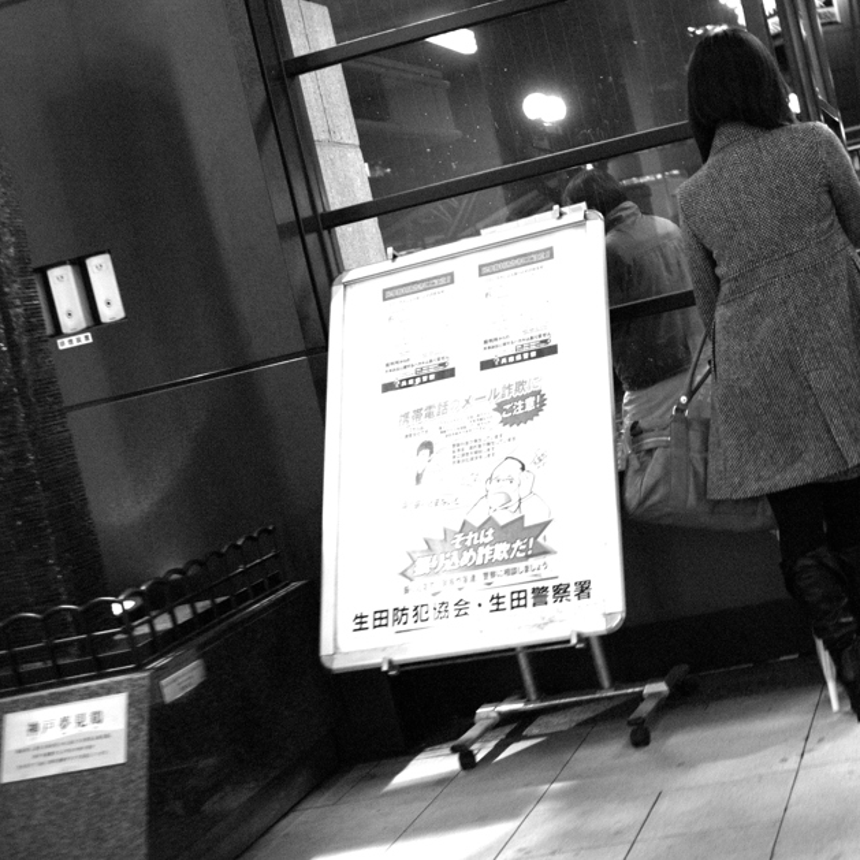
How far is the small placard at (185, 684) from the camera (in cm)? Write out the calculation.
Endpoints: (161, 694), (206, 668)
Physical span ≈ 11.7 cm
Apparent span = sqrt((206 - 161)^2 + (694 - 668)^2) = 52 px
Focal length ≈ 1590 px
Depth = focal length * physical span / apparent span = 1590 * 11.7 / 52 = 357.8 cm
